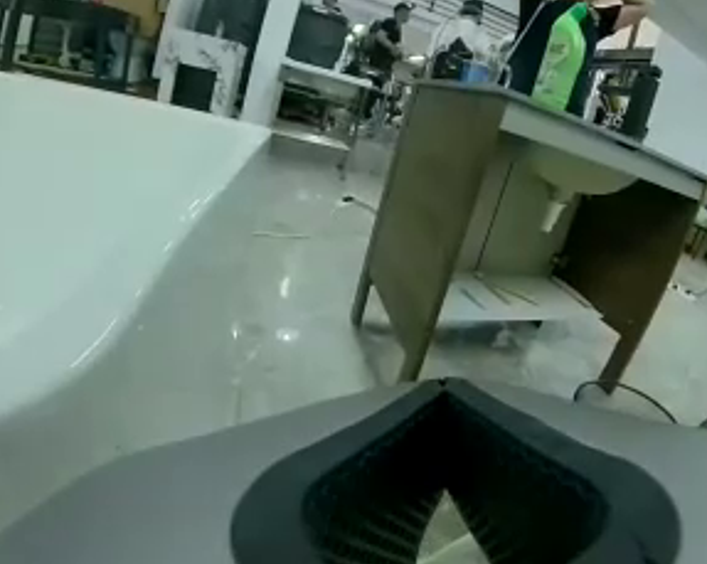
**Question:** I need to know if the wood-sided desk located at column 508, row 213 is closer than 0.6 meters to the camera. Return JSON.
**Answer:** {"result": false}

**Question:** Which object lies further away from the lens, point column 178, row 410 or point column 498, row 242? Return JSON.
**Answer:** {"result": "point column 498, row 242"}

